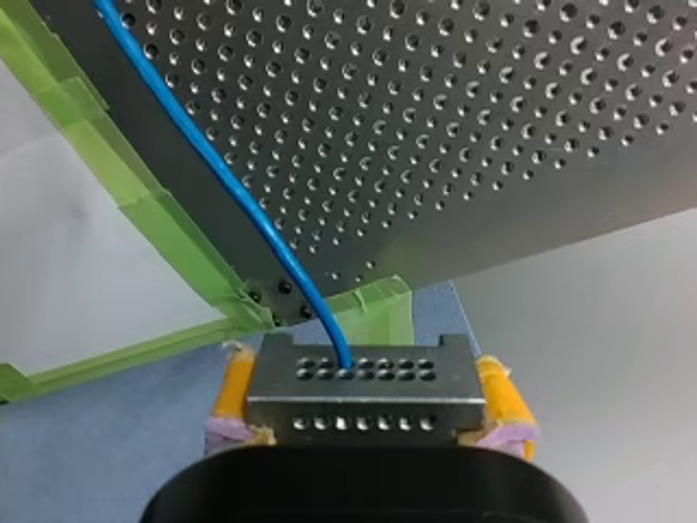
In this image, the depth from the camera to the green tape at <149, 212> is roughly 47.5 centimetres.
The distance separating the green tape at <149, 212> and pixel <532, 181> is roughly 26.7 centimetres.
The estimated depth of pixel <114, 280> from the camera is 53.1 centimetres.
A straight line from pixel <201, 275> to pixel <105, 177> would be 10.3 centimetres long.
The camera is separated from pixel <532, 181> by 42.2 centimetres.
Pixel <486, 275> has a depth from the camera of 62.4 centimetres.
